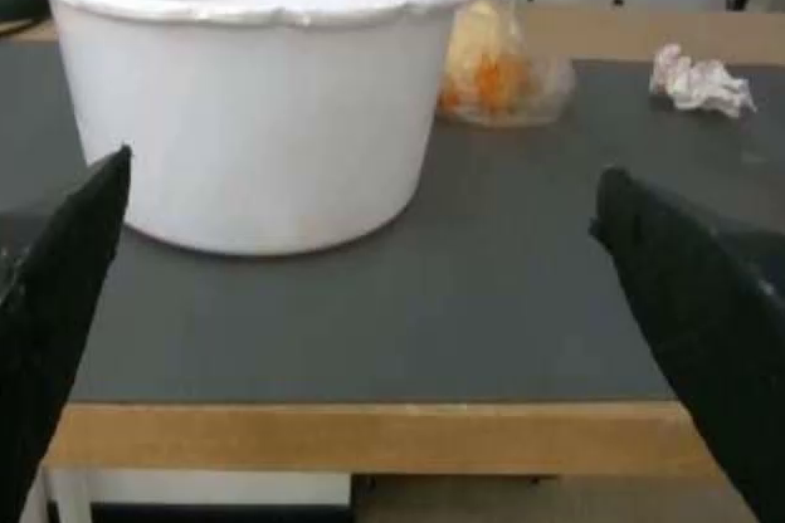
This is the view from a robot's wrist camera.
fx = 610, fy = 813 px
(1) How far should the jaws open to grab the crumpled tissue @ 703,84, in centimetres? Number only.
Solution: 4.1
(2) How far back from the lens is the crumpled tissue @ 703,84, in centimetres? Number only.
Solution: 46.8
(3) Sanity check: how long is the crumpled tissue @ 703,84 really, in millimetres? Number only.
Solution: 88
